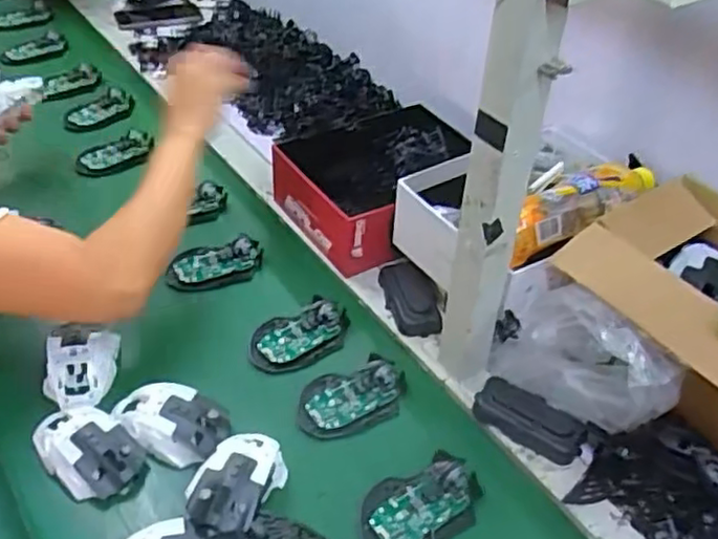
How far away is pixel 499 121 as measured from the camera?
53.9cm

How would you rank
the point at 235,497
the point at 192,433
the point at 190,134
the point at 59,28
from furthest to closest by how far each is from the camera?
the point at 59,28
the point at 190,134
the point at 192,433
the point at 235,497

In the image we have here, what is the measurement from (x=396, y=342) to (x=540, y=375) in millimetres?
165

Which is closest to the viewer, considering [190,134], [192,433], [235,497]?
[235,497]

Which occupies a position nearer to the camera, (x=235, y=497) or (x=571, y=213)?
(x=235, y=497)

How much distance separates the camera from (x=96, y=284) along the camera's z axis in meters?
0.67

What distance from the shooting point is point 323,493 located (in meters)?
0.64

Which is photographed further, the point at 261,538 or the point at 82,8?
the point at 82,8

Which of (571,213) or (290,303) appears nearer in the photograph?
(571,213)

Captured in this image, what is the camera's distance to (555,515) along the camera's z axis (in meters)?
0.64

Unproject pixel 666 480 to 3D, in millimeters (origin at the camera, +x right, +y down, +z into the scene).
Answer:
(273, 188, 635)

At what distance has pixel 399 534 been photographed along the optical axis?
61.1 cm

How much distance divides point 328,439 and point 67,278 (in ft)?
0.95

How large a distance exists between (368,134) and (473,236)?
39.2 centimetres

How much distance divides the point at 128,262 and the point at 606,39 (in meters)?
0.56

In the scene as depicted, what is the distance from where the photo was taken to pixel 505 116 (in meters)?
0.53

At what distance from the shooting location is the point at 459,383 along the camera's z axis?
2.408 ft

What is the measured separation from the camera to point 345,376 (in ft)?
2.39

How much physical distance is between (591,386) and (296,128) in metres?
0.59

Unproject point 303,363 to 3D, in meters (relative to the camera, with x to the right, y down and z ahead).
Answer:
(-0.059, 0.099, 0.754)

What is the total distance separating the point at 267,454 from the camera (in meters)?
0.64

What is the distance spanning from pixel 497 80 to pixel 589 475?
366mm

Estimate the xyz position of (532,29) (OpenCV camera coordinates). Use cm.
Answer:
(12.0, -16.5, 49.2)
